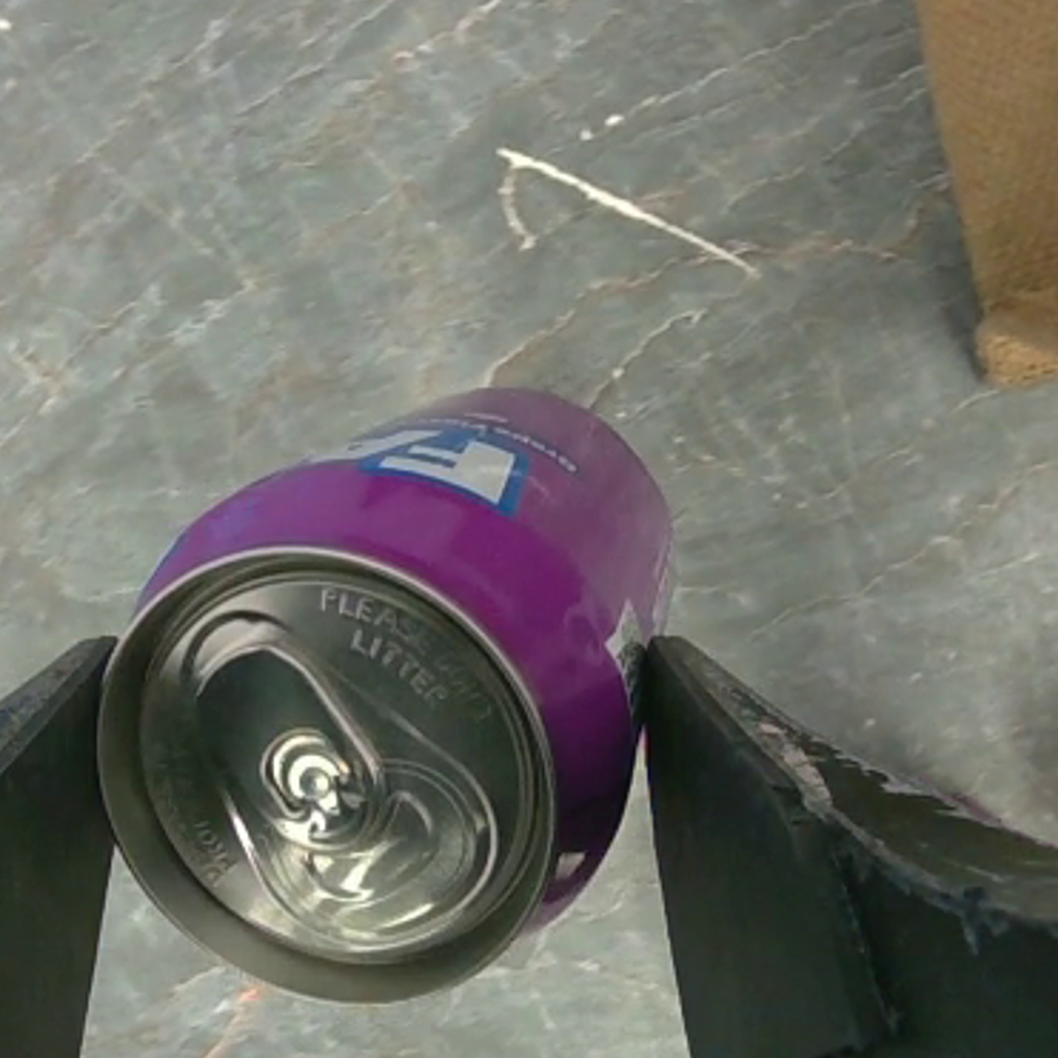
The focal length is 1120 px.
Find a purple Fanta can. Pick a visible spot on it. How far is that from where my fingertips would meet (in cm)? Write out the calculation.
Where the fingertips would meet: at (384, 663), depth ≈ 14.9 cm
Purple Fanta can: at (369, 705), depth ≈ 11.9 cm
Forward = object depth - fingertip depth = 11.9 - 14.9 = -3.0 cm
Right of the fingertips ≈ -0.1 cm
Down from the fingertips ≈ 0.1 cm
Total distance = √(forward² + right² + down²) = √((-3.0)² + (-0.1)² + 0.1²) = 3.0 cm
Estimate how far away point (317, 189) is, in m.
0.289
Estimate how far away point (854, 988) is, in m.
0.077
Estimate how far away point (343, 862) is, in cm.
12.4
